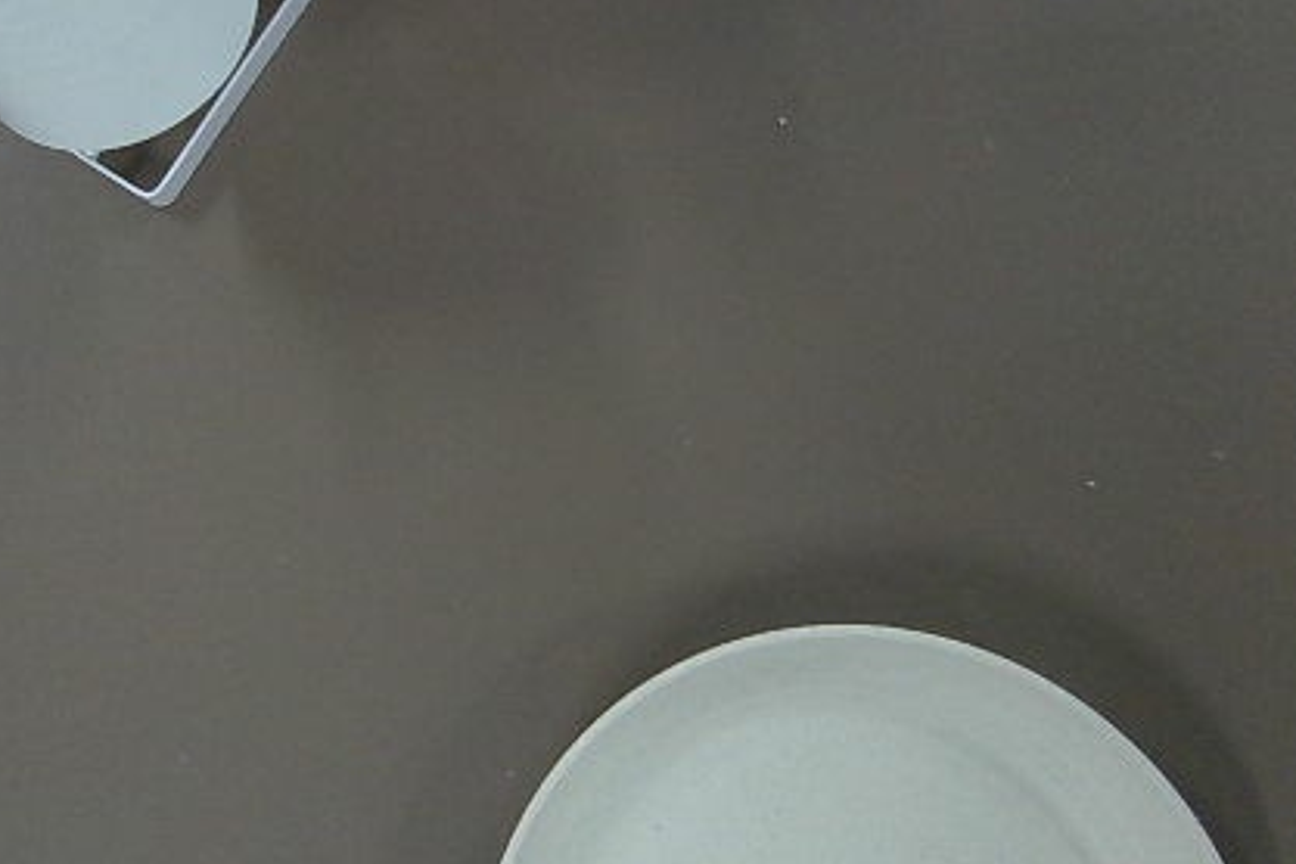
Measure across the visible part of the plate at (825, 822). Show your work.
Physical size ≈ 17.4 cm
Opposite edges: (523, 822), (1194, 822)
Size in the image = 1194 - 523 = 671 px
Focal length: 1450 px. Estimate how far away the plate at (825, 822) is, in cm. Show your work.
Distance = focal length · physical size / size in the image = 1450 · 17.4 / 671 = 37.6 cm
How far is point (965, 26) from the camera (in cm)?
43.3
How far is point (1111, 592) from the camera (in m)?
0.403
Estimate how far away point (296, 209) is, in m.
0.441
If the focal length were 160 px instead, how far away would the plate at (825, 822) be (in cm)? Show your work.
Distance = focal length · physical size / size in the image = 160 · 17.4 / 671 = 4.1 cm
